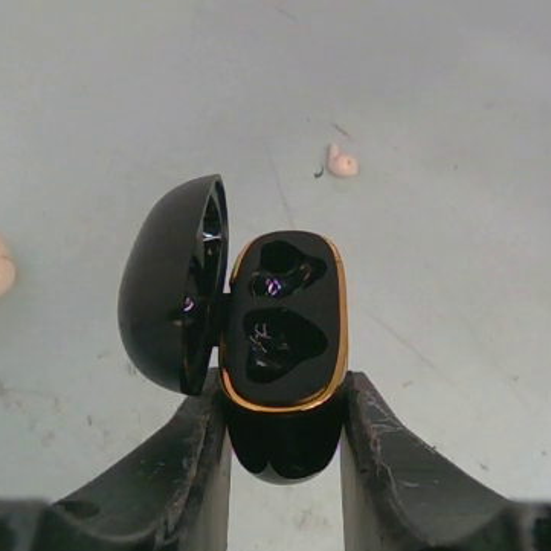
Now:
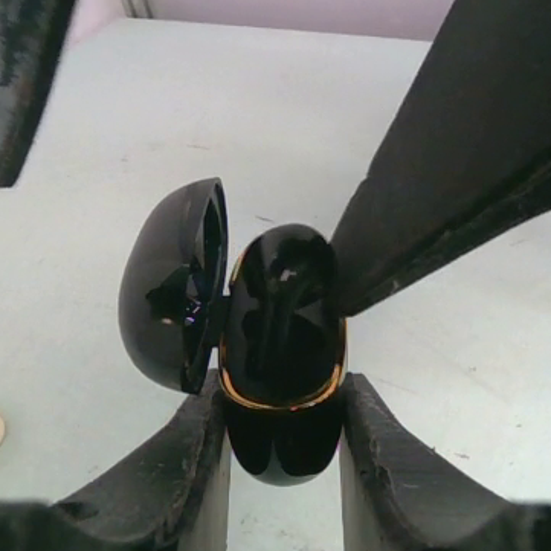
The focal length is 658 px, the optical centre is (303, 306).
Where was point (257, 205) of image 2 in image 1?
[335, 109]
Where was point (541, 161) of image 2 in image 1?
moved
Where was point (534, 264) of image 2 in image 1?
out of view
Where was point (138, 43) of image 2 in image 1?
out of view
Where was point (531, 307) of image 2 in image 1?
out of view
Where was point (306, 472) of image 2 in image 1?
on the gripper
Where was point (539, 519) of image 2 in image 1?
on the gripper
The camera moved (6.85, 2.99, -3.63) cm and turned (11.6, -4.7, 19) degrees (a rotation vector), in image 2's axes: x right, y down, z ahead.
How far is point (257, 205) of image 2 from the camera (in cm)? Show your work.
Same point in image 1: (335, 109)
Lens distortion: small
Without the rotation = (335, 109) rotated by (-11.6, 4.7, -19) degrees = (344, 237)
Parallax in x = 344 − 257 = 87 px
Pixels from centre = 344 − 303 = 41 px
Depth = (focal length × move right − pixels from centre × move ahead) ÷ parallax = (658 × 6.85 − 41 × (-3.63)) ÷ 87 = (4507.3 − (-148.83)) ÷ 87 = 4656.13 ÷ 87 = 53.5 cm
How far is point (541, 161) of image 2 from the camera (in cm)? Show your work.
Same point in image 1: it moved, so can't triangulate
Depth by eye ≈ 7.2 cm
